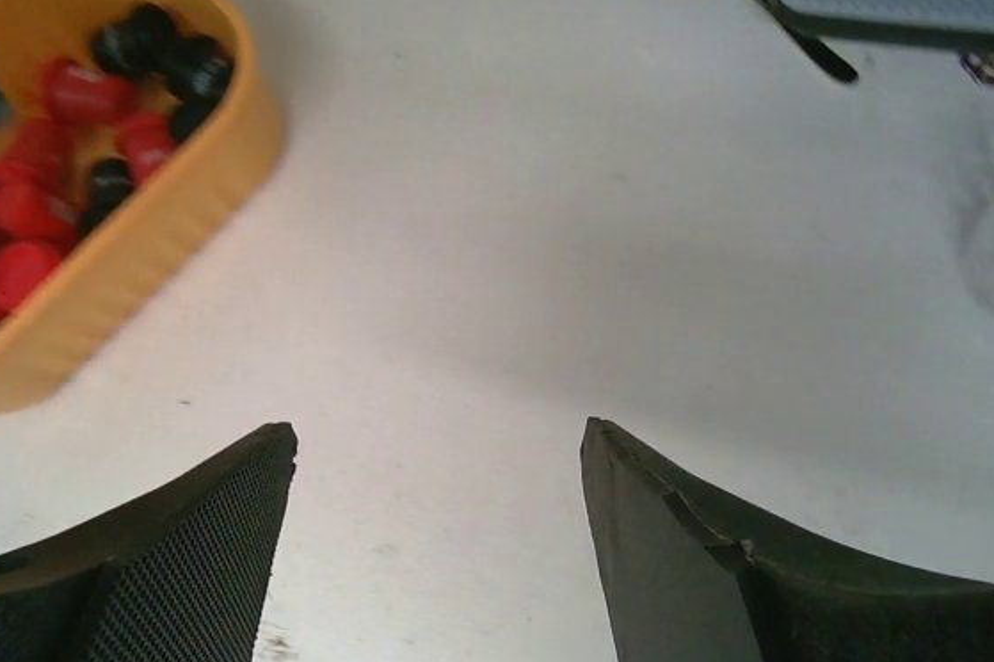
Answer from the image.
How far across, left or right, is the red coffee capsule at (82, 95) from the jaws? Tell me briefly.
18.0 centimetres to the left, more or less.
how far do the fingers have to go forward to get to the red coffee capsule at (82, 95)
Tell me briefly.
25.6 centimetres forward.
